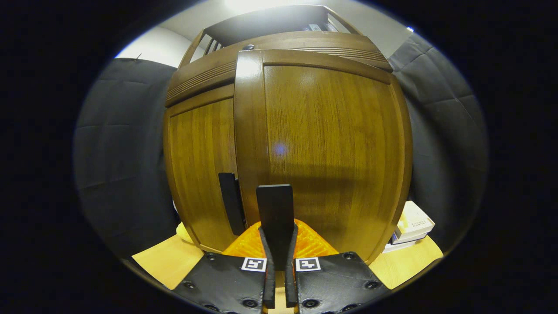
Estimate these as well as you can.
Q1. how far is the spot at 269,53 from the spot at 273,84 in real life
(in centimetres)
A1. 7.5 cm

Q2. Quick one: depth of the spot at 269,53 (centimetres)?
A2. 17.3 cm

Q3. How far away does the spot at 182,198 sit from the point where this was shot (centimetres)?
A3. 28.7 cm

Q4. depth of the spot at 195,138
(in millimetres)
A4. 251 mm

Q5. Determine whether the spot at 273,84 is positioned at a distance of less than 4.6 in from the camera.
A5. no

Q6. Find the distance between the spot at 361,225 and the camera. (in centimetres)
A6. 21.7 cm

